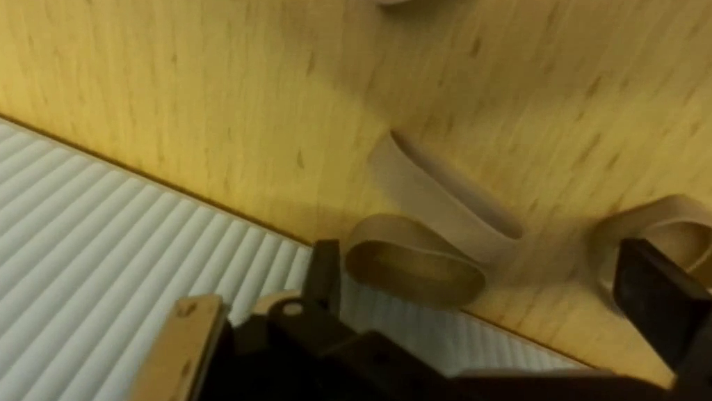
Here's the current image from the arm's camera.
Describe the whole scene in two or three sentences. Several beige loops, like wide bands, lie on a light wood-grain surface, two of them close together near the middle and another at the right. A white ribbed surface fills the lower left, meeting the wood along a diagonal edge. Dark gripper parts reach in from the bottom and right, and the picture is slightly blurry.
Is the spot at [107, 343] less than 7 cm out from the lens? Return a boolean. false
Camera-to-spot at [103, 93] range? approx. 16.9 cm
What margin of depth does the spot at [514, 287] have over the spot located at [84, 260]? approx. 3.4 cm
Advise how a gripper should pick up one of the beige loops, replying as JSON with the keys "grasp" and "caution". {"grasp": "Pinch the band's wall between the fingertips, with one finger inside the loop if there is room", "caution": "Close gently and check that a neighbouring loop isn't caught as well"}
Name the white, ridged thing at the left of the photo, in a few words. A white ribbed surface, possibly a mat or panel
